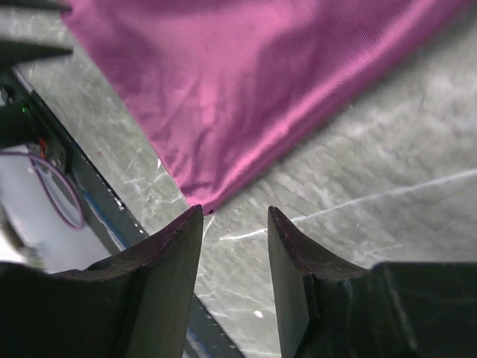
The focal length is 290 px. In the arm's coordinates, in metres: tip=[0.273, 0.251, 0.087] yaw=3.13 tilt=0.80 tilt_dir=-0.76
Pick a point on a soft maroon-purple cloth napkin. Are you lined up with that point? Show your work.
Soft maroon-purple cloth napkin: pixel (224, 81)
Where the gripper would land if it went straight down: (298, 175)
Error right in the image ≈ -0.060 m
Error up in the image ≈ 0.060 m
Image right, in the arm's axes = (cos(yaw), sin(yaw)) = (cos(3.13), sin(3.13)) = (-1.000, 0.012)
Image up, in the arm's axes = (-sin(yaw), cos(yaw)) = (-0.012, -1.000)
Move = error right × image right + error up × image up = -0.060 × (-1.000, 0.012) + 0.060 × (-0.012, -1.000) = (0.059, -0.061) m
Goal = tip + move = (0.273, 0.251) + (0.059, -0.061) = (0.332, 0.190) m
Length of the move = √(0.059² + (-0.061)²) = 0.085 m
Lined up (within 0.02 m)? 0.085 ≥ 0.02, so no
